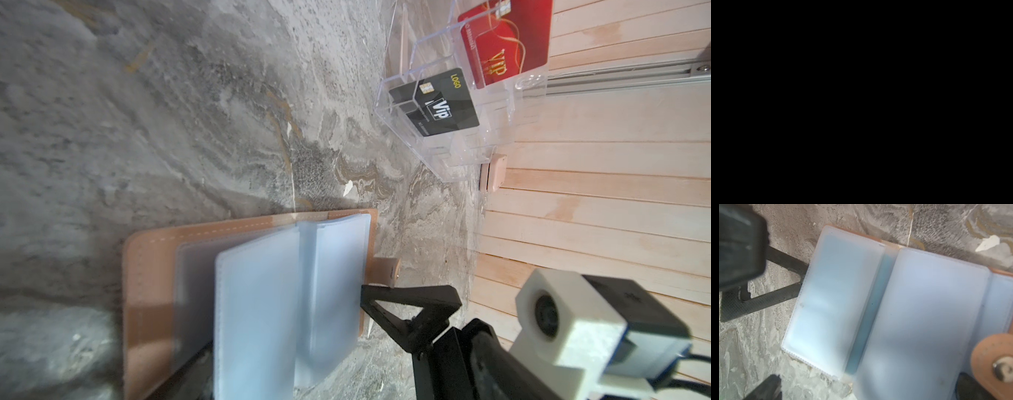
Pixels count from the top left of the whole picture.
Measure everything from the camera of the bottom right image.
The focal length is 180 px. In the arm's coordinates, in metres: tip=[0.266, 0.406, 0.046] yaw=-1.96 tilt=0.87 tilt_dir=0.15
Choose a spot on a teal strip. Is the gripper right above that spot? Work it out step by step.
Teal strip: at (868, 312)
Going straight down, the gripper lands at: (879, 380)
Error right in the picture ≈ -0.007 m
Error up in the picture ≈ 0.036 m
Picture right, in the arm's axes = (cos(yaw), sin(yaw)) = (cos(-1.96), sin(-1.96)) = (-0.379, -0.925)
Picture up, in the arm's axes = (-sin(yaw), cos(yaw)) = (0.925, -0.379)
Move = error right * picture right + error up * picture up = -0.007 * (-0.379, -0.925) + 0.036 * (0.925, -0.379) = (0.036, -0.007) m
Target = tip + move = (0.266, 0.406) + (0.036, -0.007) = (0.302, 0.399) m
Length of the move = sqrt(0.036^2 + (-0.007)^2) = 0.037 m
Lined up (within 0.02 m)? 0.037 >= 0.02, so no
